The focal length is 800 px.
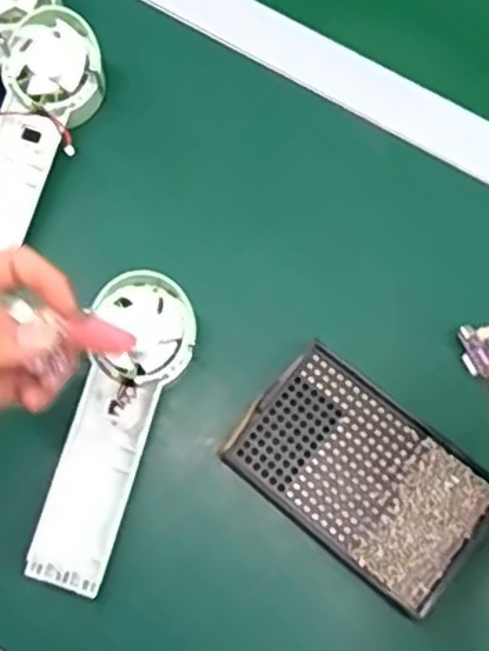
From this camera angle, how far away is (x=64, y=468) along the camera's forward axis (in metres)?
0.458

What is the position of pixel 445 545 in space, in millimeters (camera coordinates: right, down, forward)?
(109, 120, 463)

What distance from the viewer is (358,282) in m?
0.538

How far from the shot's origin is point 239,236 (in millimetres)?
532

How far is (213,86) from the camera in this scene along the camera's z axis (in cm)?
51.8

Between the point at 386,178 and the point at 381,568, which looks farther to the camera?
the point at 386,178

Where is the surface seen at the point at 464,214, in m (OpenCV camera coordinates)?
(0.142, -0.072, 0.525)

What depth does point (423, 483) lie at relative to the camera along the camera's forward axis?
472 millimetres

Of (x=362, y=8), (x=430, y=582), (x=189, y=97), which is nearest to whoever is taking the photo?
(x=430, y=582)

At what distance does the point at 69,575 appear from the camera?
0.443m

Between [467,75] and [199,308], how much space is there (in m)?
0.594

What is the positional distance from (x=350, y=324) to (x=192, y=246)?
0.383ft

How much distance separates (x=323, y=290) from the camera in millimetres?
538

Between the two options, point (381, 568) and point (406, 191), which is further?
point (406, 191)

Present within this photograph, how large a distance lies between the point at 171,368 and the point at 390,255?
0.555ft

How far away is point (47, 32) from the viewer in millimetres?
494

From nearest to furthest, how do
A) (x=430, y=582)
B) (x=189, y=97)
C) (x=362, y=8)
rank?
(x=430, y=582), (x=189, y=97), (x=362, y=8)

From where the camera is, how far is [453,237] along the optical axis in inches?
20.80

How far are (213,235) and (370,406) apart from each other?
15.1cm

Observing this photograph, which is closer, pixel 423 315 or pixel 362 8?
pixel 423 315

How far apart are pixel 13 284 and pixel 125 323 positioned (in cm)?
10.1

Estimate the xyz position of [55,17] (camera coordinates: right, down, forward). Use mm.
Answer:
(-121, -199, 494)

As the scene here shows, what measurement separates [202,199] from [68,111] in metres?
0.105
